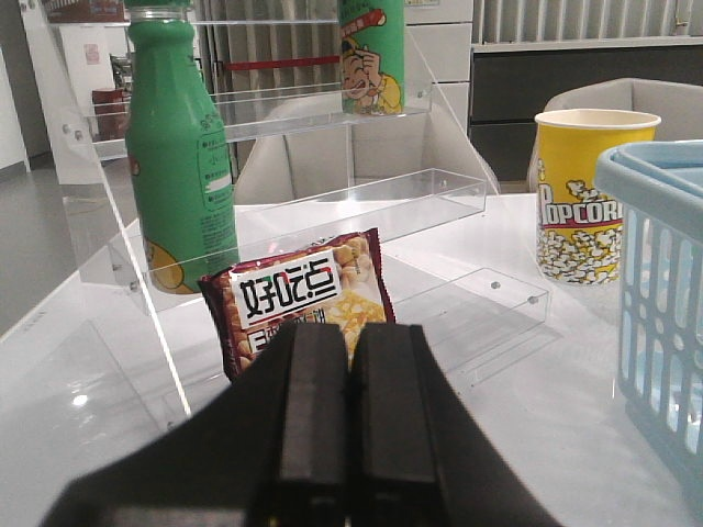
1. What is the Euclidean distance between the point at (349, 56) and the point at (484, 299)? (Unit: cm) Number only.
28.6
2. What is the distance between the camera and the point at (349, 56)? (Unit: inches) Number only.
20.7
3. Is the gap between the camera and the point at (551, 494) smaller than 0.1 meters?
No.
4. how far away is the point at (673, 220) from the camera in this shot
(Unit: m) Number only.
0.274
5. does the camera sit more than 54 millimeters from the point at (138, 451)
Yes.
